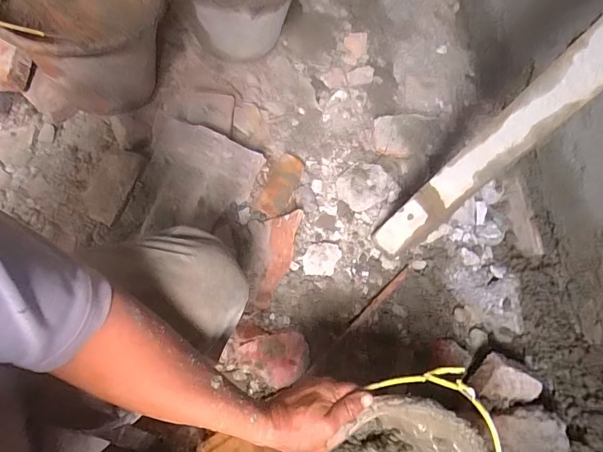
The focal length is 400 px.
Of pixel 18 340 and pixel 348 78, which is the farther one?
pixel 348 78

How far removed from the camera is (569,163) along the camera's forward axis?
711 mm

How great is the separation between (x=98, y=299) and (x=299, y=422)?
0.25 metres

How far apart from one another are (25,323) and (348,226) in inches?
22.86

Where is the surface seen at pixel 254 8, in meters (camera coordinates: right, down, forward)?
(-0.079, -0.359, 0.650)

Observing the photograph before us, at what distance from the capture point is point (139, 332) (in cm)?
33.7

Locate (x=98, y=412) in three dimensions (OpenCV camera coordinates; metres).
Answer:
(-0.206, 0.190, 0.389)

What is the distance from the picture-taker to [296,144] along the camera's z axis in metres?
0.78

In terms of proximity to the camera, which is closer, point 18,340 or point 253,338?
point 18,340

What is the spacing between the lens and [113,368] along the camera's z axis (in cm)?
32.5

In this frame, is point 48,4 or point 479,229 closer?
point 48,4

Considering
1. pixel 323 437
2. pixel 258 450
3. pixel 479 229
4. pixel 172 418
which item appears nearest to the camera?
pixel 172 418

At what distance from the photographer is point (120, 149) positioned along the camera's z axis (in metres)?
0.71

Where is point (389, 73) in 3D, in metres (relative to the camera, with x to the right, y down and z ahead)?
(0.182, -0.320, 0.845)

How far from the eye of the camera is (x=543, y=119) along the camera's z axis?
44.4 centimetres

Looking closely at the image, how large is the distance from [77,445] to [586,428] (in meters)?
0.70

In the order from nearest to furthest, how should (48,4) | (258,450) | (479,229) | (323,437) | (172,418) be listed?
(172,418) < (323,437) < (258,450) < (48,4) < (479,229)

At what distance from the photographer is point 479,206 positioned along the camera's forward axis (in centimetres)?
79.5

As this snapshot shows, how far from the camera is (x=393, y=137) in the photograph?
2.585 feet

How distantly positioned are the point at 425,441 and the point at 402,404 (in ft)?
0.31

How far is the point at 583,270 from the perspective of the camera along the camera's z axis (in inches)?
26.83

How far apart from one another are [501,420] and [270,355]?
1.172ft

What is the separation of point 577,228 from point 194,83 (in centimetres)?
73.5
